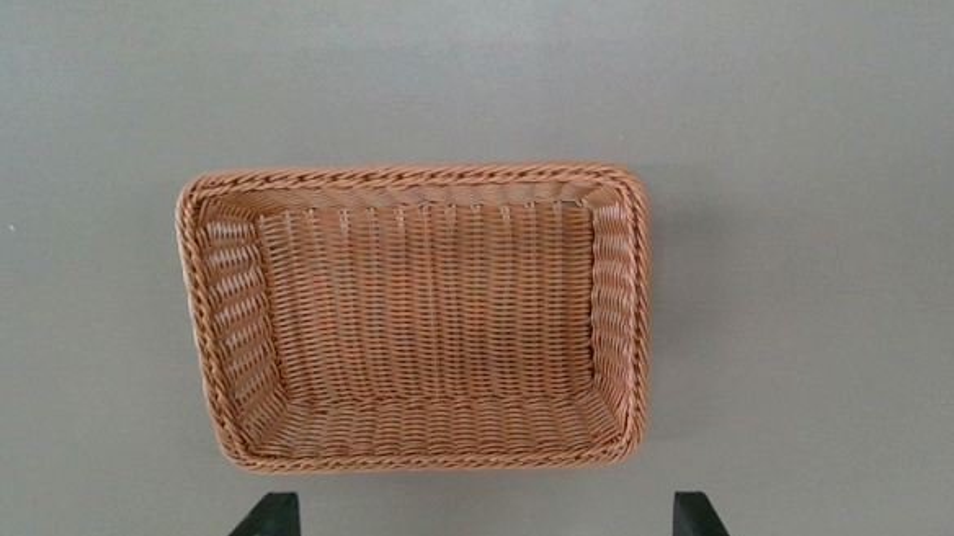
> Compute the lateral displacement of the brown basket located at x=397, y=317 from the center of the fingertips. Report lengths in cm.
Left 10.0 cm
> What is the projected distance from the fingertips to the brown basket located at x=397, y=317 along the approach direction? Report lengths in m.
0.371 m
